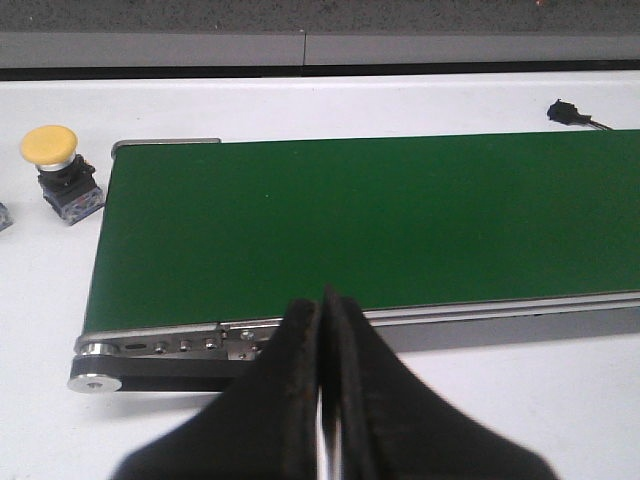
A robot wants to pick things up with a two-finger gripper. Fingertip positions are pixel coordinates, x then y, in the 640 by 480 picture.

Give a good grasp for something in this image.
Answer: [[20, 185], [101, 155]]

